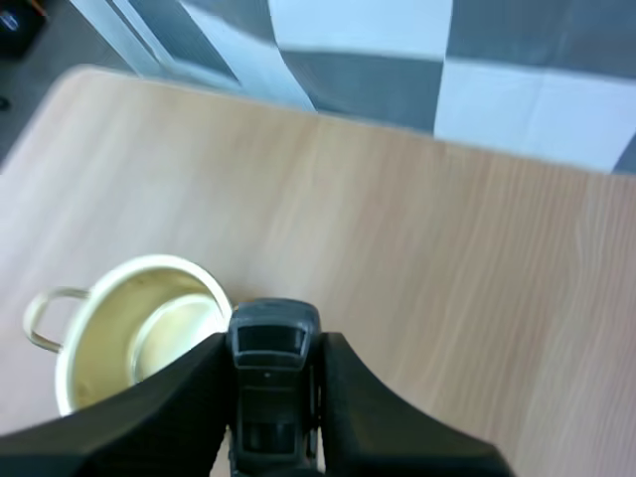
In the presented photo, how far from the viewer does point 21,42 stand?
176.8 cm

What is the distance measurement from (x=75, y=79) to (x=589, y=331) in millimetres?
689

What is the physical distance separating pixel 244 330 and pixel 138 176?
42.5 centimetres

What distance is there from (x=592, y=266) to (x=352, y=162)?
232 millimetres

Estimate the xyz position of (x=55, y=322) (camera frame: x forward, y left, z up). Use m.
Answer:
(0.429, 0.298, -0.090)

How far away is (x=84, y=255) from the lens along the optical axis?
446mm

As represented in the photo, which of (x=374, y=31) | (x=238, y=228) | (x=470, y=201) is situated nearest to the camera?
(x=374, y=31)

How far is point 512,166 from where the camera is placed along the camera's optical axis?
0.35 m

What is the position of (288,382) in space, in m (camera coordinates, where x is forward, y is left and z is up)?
(0.099, 0.008, -0.036)

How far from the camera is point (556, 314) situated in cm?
30.7

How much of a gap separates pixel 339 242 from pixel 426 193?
3.77 inches

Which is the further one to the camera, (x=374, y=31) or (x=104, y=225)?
(x=104, y=225)

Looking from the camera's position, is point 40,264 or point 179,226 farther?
point 40,264

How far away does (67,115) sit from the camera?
53.0 centimetres

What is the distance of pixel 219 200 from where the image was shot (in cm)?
42.3

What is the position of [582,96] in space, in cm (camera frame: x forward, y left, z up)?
(29.3, -20.2, 11.2)

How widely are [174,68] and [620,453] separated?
2.397 feet

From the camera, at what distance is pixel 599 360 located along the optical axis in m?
0.29

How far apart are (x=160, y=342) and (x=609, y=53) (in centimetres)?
43.9

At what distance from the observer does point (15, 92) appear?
1691mm

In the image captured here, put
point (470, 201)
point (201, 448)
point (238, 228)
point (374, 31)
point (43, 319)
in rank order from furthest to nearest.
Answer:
point (43, 319), point (238, 228), point (470, 201), point (374, 31), point (201, 448)

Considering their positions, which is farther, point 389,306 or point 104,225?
point 104,225

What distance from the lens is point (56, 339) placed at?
422 mm
